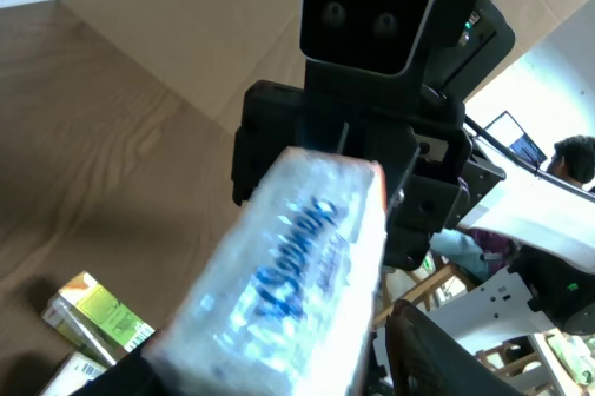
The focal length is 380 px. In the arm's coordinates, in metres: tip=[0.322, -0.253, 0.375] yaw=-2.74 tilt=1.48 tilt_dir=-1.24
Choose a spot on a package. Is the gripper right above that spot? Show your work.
Package: at (93, 319)
Going straight down, the gripper lands: below the picture
Gap right in the picture: about -0.001 m
Gap up in the picture: about 0.189 m
Picture right, in the arm's axes = (cos(yaw), sin(yaw)) = (cos(-2.74), sin(-2.74)) = (-0.920, -0.391)
Picture up, in the arm's axes = (-sin(yaw), cos(yaw)) = (0.391, -0.920)
Move = gap right * picture right + gap up * picture up = -0.001 * (-0.920, -0.391) + 0.189 * (0.391, -0.920) = (0.075, -0.173) m
Goal = tip + move = (0.322, -0.253) + (0.075, -0.173) = (0.397, -0.426) m
Length of the move = sqrt(0.075^2 + (-0.173)^2) = 0.189 m
Lined up (within 0.02 m)? 0.189 >= 0.02, so no
